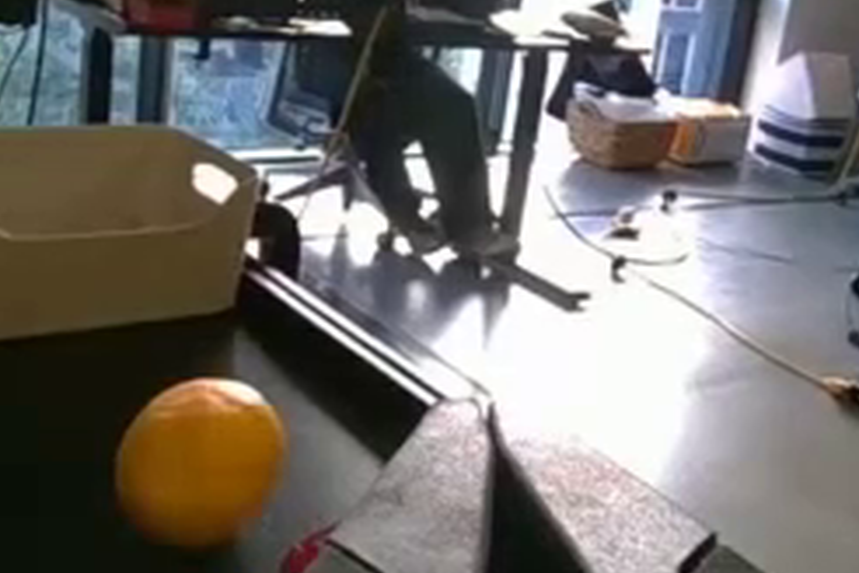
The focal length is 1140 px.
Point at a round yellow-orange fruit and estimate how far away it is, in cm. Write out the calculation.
Location: (207, 438)
Opposite edges: (136, 527), (264, 399)
Size in the image = √((264 - 136)² + (527 - 399)²) = 181 px
Physical size ≈ 6.5 cm
Distance = focal length × physical size / size in the image = 1140 × 6.5 / 181 = 40.9 cm
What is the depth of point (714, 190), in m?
4.83
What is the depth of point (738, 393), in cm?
275.9
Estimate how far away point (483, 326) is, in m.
2.98
